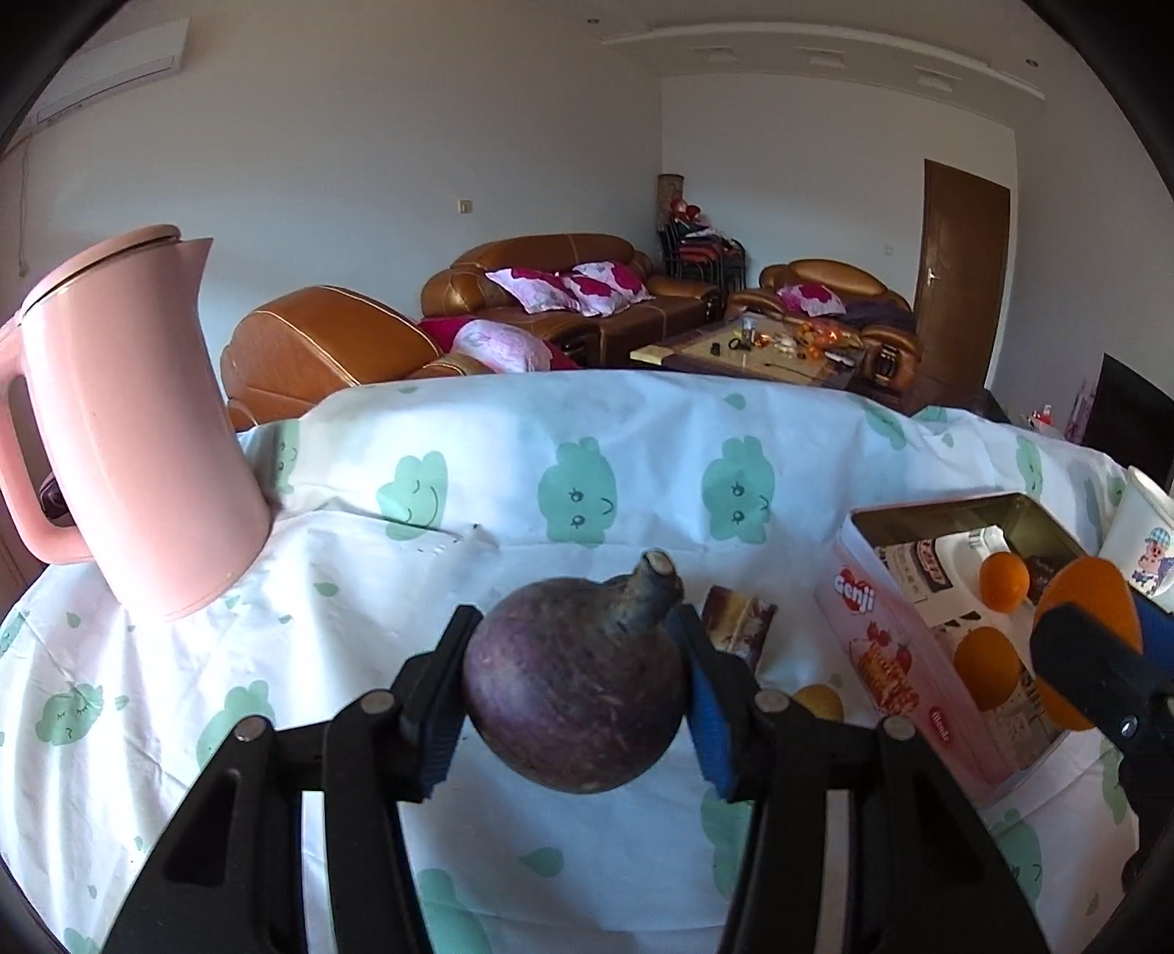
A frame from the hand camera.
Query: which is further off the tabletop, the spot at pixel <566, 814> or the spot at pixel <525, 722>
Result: The spot at pixel <525, 722>.
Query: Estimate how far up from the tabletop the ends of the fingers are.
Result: Roughly 5.2 centimetres.
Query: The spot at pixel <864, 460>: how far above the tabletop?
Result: Roughly 3.5 centimetres.
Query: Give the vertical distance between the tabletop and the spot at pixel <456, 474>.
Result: Roughly 1.6 centimetres.
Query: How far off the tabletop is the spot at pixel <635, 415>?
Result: Roughly 4.4 centimetres.
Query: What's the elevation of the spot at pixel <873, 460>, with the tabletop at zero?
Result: Roughly 3.6 centimetres.
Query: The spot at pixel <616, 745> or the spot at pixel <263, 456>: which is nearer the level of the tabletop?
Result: The spot at pixel <263, 456>.
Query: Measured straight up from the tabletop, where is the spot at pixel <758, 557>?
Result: Roughly 0.0 centimetres.
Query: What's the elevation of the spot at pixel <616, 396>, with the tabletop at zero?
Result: Roughly 5.0 centimetres.
